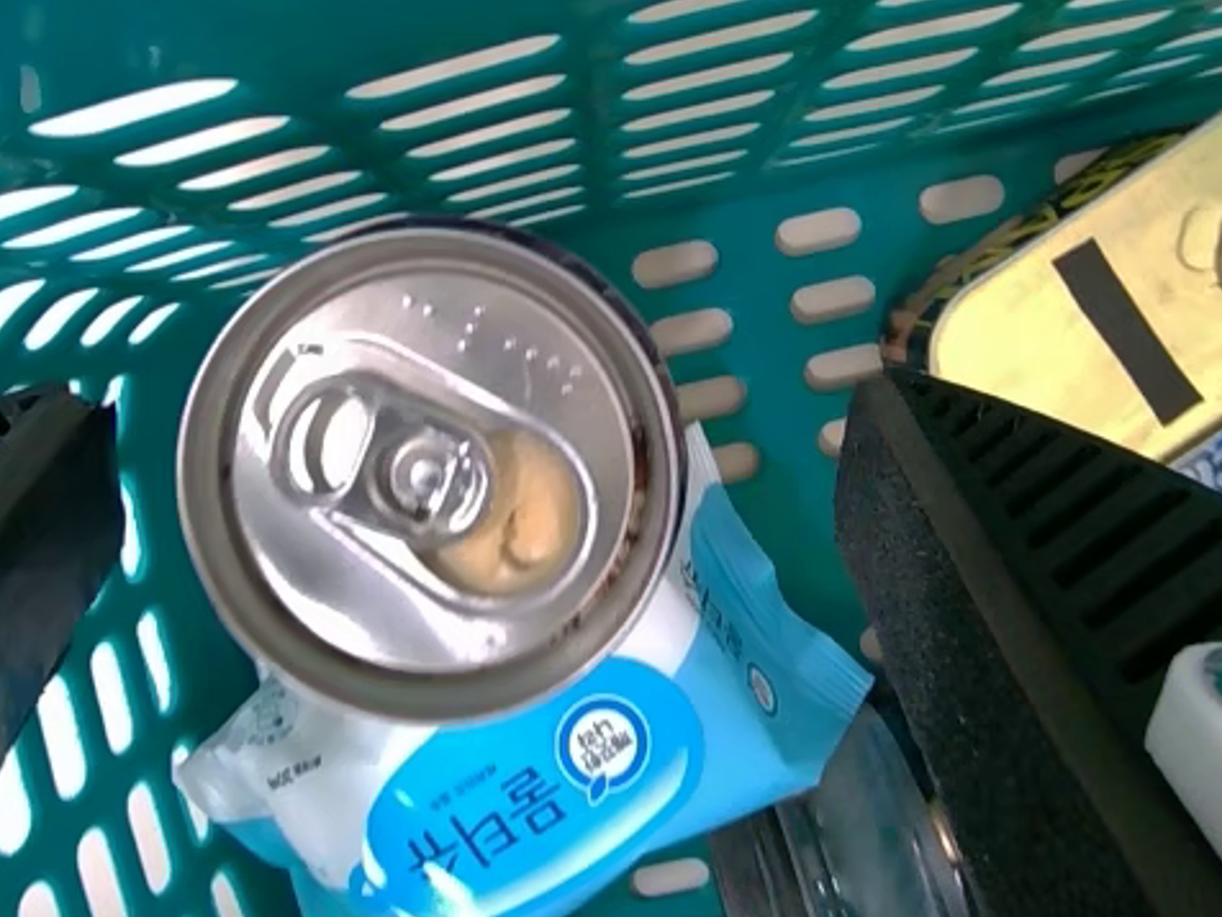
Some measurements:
After a vertical flip (top swapped with bottom), which half of the image would the blue-and-white pack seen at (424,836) be in, left or right?

left

Which border of the frame, right or left, lies furthest from the blue-and-white pack?

right

